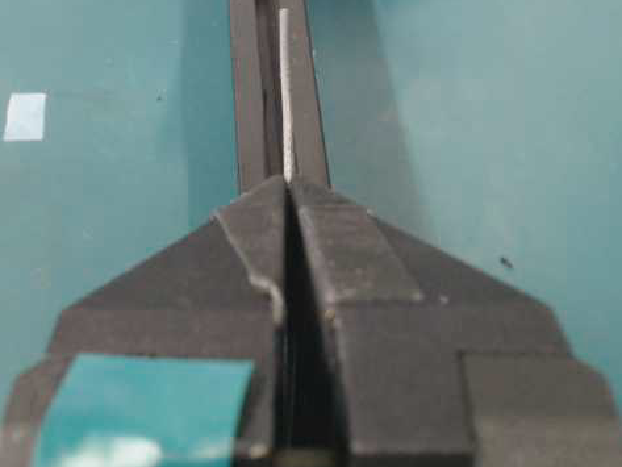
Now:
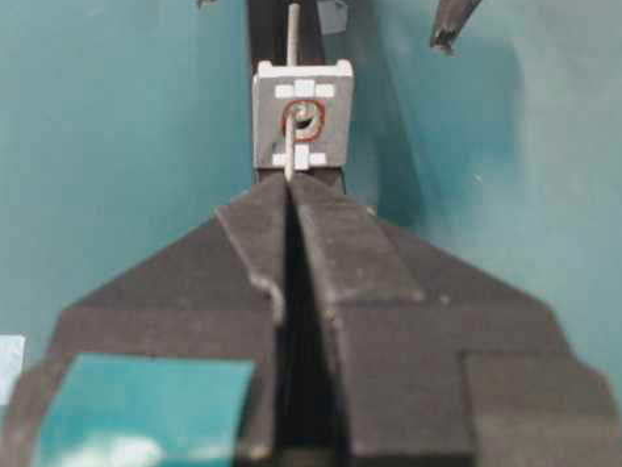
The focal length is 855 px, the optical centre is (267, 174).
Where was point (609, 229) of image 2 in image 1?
[525, 13]
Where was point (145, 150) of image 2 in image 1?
out of view
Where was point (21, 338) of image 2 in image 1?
[42, 96]
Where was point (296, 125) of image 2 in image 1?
out of view
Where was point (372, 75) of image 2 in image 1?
out of view
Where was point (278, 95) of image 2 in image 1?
out of view
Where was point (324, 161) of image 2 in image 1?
out of view
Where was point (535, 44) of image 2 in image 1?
out of view
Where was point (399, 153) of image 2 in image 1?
out of view
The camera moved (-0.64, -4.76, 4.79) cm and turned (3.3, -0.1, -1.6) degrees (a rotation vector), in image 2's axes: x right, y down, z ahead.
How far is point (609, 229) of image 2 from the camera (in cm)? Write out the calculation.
In image 1: (525, 13)
Lens distortion: small
With the camera's turn undone = (525, 13) rotated by (-3.3, 0.1, 1.6) degrees = (528, 71)
Shift in y = 71 - 229 = -158 px
Pixels from centre = 71 - 174 = -103 px
Depth = (focal length * move down - pixels from centre * move ahead) / shift = (855 * (-4.76) - (-103) * 4.79) / (-158) = (-4069.8 - (-493.37)) / (-158) = -3576.43 / (-158) = 22.6 cm
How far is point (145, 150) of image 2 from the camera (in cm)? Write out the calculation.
In image 1: out of view, so can't triangulate
Depth by eye ≈ 23.3 cm
